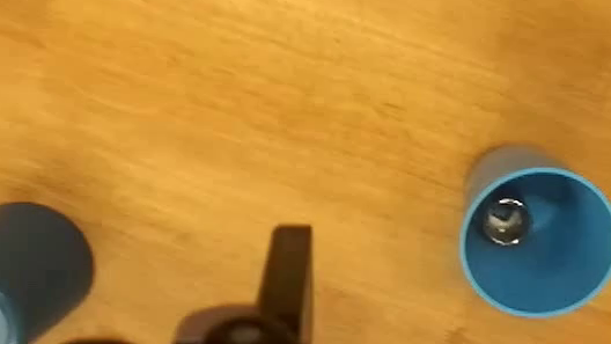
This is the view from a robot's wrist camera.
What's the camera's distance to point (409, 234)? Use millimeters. Depth: 497 mm.
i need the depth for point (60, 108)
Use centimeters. The depth is 49.8 cm.
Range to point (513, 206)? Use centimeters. Point (513, 206) sits about 46.2 cm away.
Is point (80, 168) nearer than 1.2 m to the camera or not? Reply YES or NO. YES
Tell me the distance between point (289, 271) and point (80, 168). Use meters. They're about 0.389 m apart.
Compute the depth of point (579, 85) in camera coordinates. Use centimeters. Around 46.1 cm.
